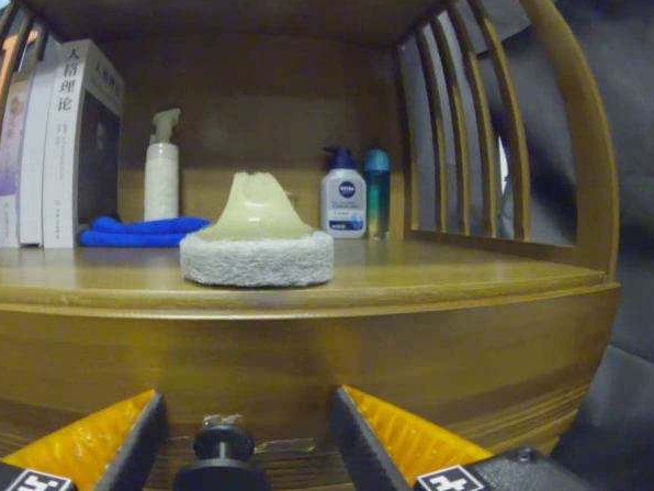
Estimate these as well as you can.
Q: Can you tell me whether the countertop at (64, 281) or point (230, 12) is closer to the camera? Use a full sentence.
A: Of the countertop at (64, 281) and point (230, 12), the lower depth value goes to the countertop at (64, 281).
Q: I'd like the distance from the camera to the folded blue cloth at (141, 231). Use a full sentence.
A: The distance between the camera and the folded blue cloth at (141, 231) comes out to 12.4 inches.
Q: How big is the depth gap between the white pump bottle at (161, 167) and point (21, 476)? Use a full sentence.
A: The white pump bottle at (161, 167) is farther from the camera than point (21, 476) by 14.2 inches.
